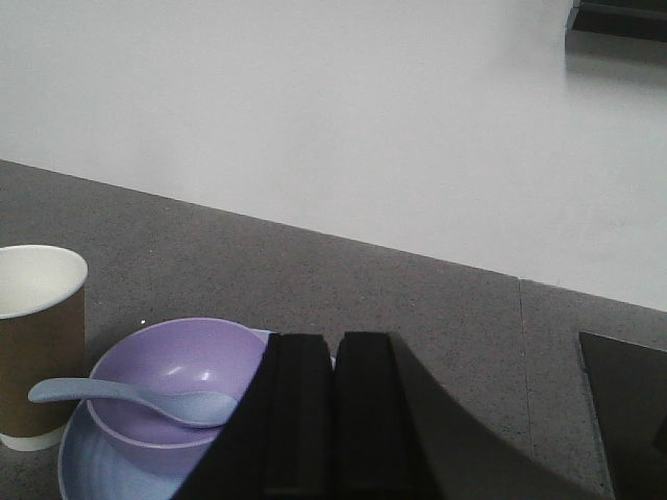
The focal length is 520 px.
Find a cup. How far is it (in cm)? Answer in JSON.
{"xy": [43, 276], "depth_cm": 38.5}
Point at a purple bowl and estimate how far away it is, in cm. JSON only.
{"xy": [191, 353], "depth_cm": 42.9}
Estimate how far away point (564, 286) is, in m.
0.671
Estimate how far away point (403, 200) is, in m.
0.686
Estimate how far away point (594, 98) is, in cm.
57.9
